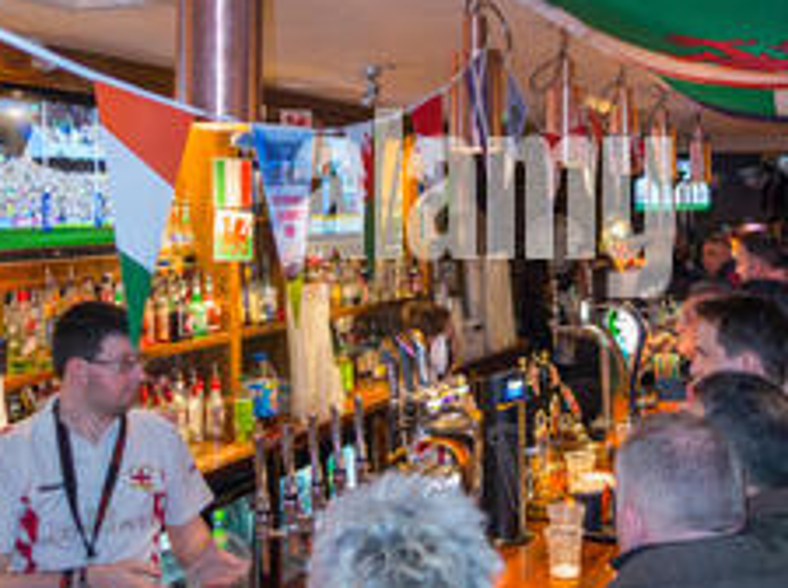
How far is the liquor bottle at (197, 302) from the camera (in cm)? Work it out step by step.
Opposite edges: (197, 274), (201, 336)
Physical span ≈ 33.9 cm
Apparent span = √((201 - 197)² + (336 - 274)²) = 62 px
Focal length ≈ 1020 px
Distance = focal length · physical span / apparent span = 1020 · 33.9 / 62 = 557.7 cm
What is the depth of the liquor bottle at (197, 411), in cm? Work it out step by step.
Opposite edges: (196, 373), (196, 442)
Physical span ≈ 36.1 cm
Apparent span = 442 - 373 = 69 px
Distance = focal length · physical span / apparent span = 1020 · 36.1 / 69 = 533.7 cm
